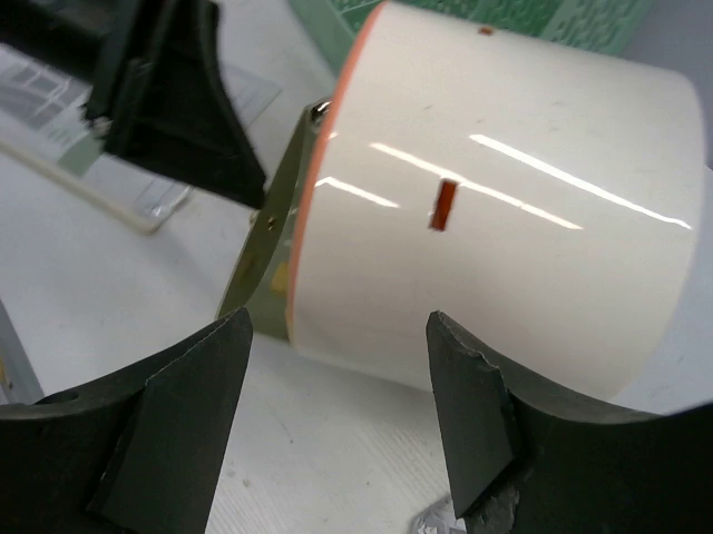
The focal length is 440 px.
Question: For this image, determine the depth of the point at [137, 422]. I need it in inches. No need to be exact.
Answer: 3 inches from the camera.

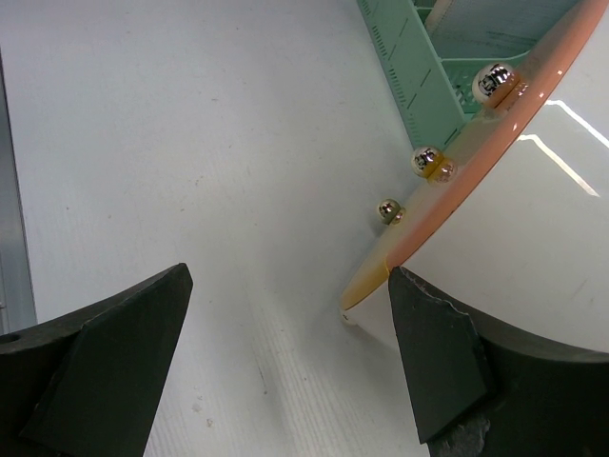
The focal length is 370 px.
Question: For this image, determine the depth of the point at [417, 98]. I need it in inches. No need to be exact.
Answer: 17 inches from the camera.

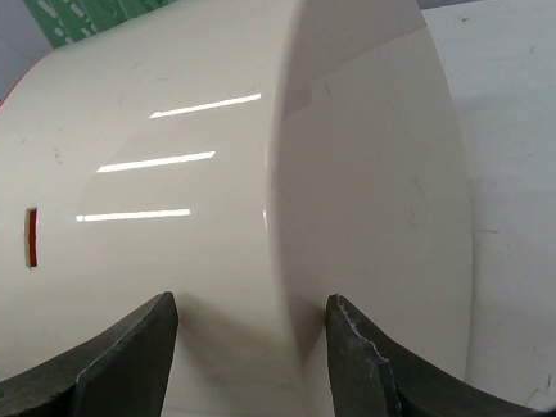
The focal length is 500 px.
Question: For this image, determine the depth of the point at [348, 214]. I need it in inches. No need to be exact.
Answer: 7 inches from the camera.

